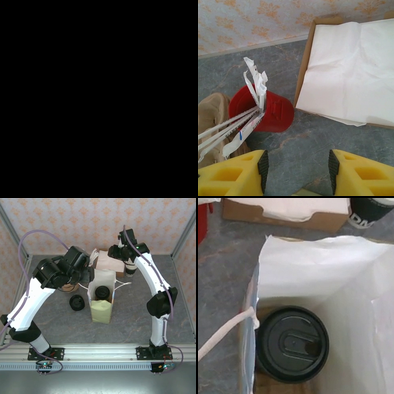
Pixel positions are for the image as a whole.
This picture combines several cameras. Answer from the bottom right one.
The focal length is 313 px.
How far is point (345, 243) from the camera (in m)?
0.259
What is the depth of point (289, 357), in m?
0.345
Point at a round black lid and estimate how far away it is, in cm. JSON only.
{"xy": [291, 344], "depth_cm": 35.1}
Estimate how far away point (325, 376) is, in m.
0.426
